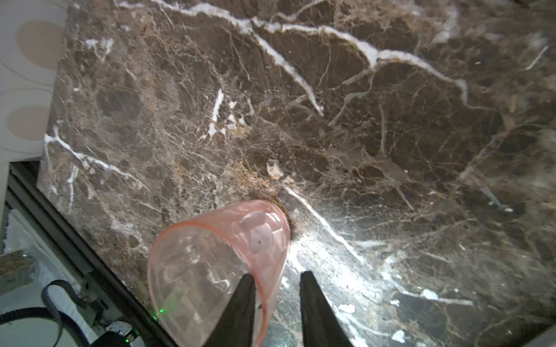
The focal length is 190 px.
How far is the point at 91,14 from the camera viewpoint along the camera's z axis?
0.687 ft

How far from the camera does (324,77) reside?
0.465 feet

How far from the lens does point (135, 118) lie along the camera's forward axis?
8.12 inches

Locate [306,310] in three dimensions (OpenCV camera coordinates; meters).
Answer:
(0.011, 0.050, 0.074)

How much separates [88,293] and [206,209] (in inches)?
8.26

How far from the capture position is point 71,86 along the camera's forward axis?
9.21 inches

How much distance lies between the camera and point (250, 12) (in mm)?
153

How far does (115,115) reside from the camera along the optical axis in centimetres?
21.5

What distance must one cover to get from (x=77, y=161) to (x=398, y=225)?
361 mm

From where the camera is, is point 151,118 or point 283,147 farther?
point 151,118

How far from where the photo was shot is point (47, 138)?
0.862 feet

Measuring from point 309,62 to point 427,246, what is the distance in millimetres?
147

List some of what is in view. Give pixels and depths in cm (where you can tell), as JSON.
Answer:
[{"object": "tabletop", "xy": [391, 135], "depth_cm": 13.2}, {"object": "pink glass", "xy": [210, 270]}]

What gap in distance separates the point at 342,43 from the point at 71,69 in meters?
0.306

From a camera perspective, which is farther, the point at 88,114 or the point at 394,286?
the point at 88,114

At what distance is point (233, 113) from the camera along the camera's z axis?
16.8 cm

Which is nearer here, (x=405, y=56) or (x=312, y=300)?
(x=312, y=300)

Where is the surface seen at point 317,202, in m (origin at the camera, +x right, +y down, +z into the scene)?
(0.031, 0.022, 0.154)
